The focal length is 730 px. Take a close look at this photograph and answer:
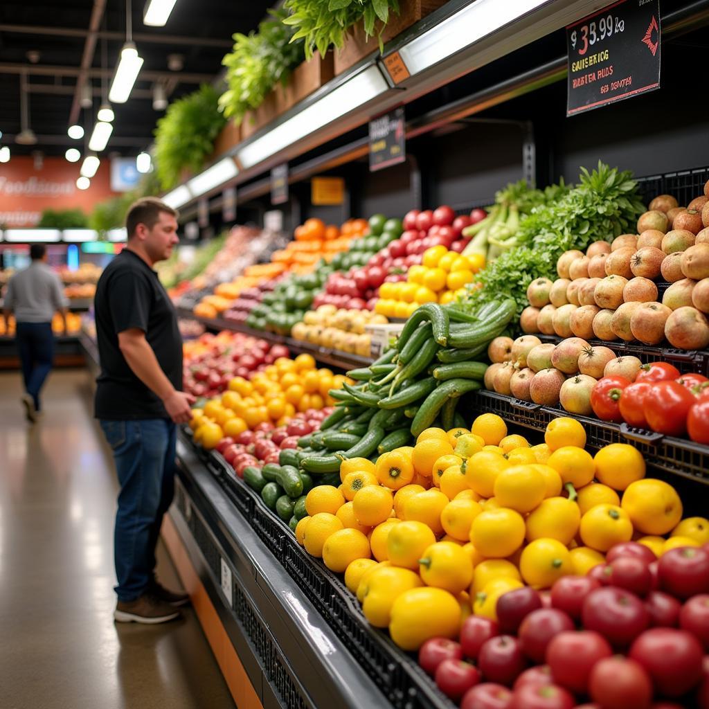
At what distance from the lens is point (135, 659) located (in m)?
3.32

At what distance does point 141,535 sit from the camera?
3.58m

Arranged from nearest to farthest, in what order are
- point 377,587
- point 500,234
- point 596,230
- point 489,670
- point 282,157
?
point 489,670
point 377,587
point 596,230
point 500,234
point 282,157

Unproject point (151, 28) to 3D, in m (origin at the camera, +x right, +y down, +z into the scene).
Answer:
(-3.10, -4.97, 11.20)

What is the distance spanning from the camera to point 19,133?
1995 centimetres

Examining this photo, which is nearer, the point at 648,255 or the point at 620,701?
the point at 620,701

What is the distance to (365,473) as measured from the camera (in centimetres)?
230

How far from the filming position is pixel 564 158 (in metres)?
3.60

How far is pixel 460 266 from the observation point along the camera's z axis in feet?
12.4

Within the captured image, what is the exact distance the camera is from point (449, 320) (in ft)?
8.82

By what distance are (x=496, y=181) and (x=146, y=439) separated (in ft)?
7.94

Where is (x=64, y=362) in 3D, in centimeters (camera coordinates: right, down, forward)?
(-552, 15, 1396)

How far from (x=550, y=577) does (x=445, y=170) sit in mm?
3650

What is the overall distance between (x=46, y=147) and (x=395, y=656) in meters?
22.7

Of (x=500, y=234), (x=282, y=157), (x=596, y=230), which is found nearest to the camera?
(x=596, y=230)

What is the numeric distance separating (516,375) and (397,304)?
5.40 feet

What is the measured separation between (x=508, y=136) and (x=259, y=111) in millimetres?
1827

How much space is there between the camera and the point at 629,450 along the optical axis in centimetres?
177

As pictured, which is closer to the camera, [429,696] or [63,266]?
[429,696]

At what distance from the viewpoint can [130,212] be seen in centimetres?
366

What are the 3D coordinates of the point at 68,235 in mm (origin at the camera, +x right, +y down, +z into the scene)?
(-7082, -2955, 18172)

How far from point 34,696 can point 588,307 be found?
264cm
